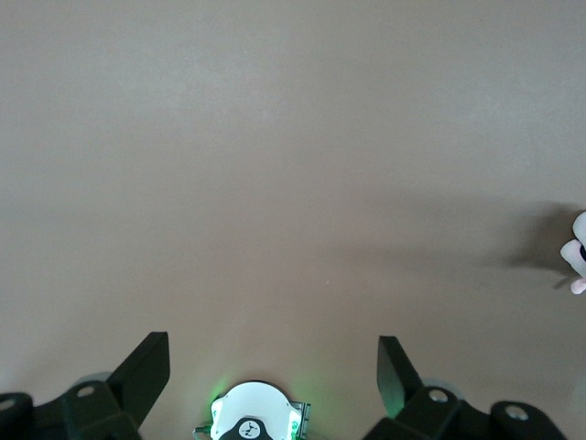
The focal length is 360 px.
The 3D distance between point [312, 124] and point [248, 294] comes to 324 mm.
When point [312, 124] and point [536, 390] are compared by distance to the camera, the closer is point [312, 124].
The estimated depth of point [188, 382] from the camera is 715 mm.
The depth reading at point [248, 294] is 657 mm.
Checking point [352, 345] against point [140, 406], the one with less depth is point [140, 406].
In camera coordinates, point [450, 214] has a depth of 593 mm.
